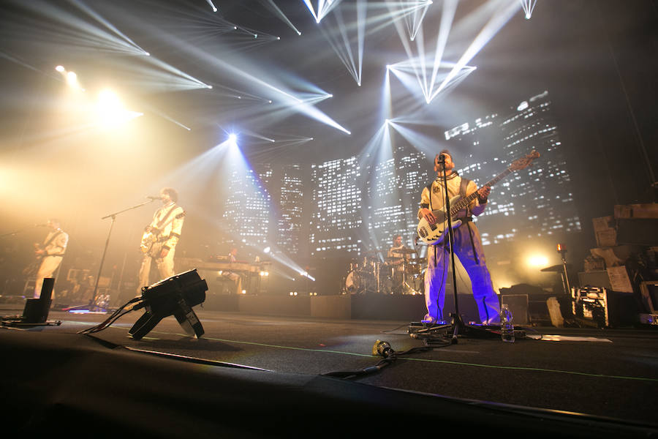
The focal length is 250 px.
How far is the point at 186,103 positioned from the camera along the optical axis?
10828 mm

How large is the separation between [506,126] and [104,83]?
1910 cm

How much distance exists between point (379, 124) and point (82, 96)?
13.9m

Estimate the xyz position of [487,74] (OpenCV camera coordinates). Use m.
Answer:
(6.70, -6.11, 10.78)

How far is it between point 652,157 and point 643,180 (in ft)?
1.75

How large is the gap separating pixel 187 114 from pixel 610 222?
14.6m

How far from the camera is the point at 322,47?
10.2m

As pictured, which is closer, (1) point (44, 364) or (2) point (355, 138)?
(1) point (44, 364)

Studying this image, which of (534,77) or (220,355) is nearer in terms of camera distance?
(220,355)

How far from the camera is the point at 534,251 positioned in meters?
11.4

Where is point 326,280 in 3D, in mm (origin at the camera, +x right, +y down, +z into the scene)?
(-120, 2870, 11969)

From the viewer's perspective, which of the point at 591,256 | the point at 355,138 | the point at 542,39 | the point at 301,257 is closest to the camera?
the point at 591,256

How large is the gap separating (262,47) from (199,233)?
978 cm

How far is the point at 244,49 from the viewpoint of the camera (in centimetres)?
995

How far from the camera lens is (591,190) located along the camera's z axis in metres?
6.95

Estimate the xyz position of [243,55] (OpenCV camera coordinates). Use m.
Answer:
(-3.40, -6.50, 10.08)

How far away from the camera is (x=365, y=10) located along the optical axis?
9.48 metres

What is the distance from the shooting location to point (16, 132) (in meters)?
9.39

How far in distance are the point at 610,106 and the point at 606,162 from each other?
1356mm

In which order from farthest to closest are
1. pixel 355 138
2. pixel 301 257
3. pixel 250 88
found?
pixel 301 257 → pixel 355 138 → pixel 250 88

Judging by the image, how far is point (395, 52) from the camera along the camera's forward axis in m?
10.6

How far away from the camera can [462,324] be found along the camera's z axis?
280 centimetres

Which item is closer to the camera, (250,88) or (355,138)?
(250,88)
